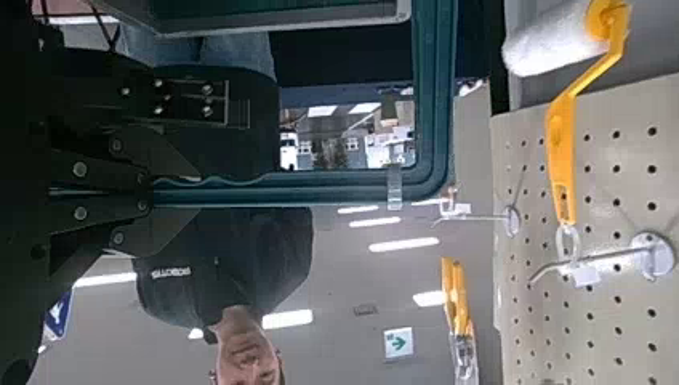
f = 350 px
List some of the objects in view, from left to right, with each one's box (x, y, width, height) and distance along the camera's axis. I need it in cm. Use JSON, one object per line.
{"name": "ceiling light", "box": [74, 273, 62, 14], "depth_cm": 336.4}
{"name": "ceiling light", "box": [263, 310, 51, 20], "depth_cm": 360.8}
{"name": "ceiling light", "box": [349, 217, 51, 11], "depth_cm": 417.8}
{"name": "ceiling light", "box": [368, 237, 72, 16], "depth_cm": 400.5}
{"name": "ceiling light", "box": [413, 290, 32, 16], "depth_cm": 368.4}
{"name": "yellow handled tool", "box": [442, 258, 29, 77], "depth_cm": 44.0}
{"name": "yellow paint roller", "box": [503, 0, 126, 226], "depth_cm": 21.5}
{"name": "metal pegboard hook", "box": [528, 231, 148, 55], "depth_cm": 26.8}
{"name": "yellow handled tool", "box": [546, 0, 83, 225], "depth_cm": 20.8}

